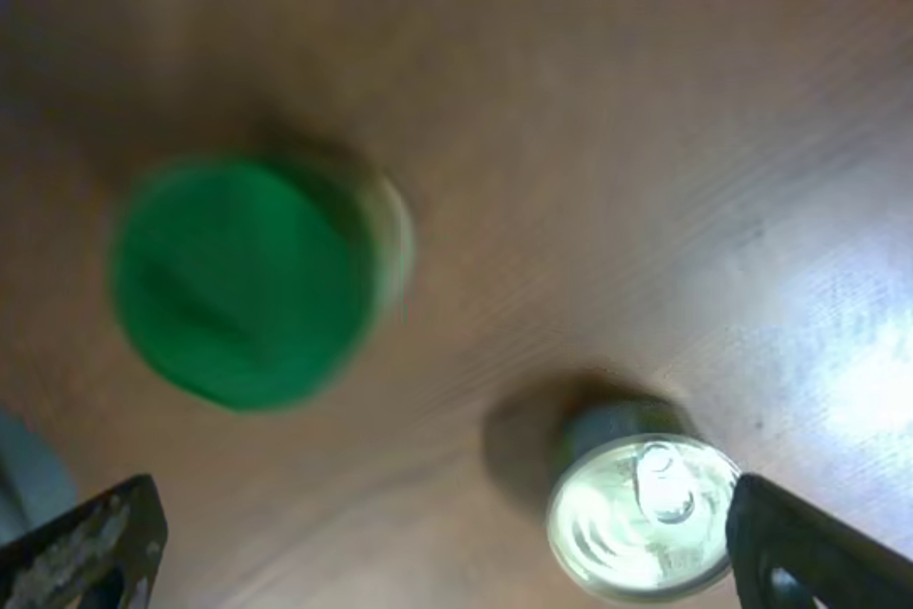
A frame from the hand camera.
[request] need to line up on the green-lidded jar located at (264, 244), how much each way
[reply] The move is 44 millimeters to the left and 30 millimeters up.
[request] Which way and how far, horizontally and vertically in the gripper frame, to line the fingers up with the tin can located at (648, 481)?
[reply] Aligning the claw with the tin can located at (648, 481) in gripper coordinates takes 72 millimeters to the right and 71 millimeters down.
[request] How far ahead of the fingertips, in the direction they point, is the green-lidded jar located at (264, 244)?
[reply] 52 millimeters more.
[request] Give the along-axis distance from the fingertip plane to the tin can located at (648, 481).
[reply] Looks like 84 millimeters.
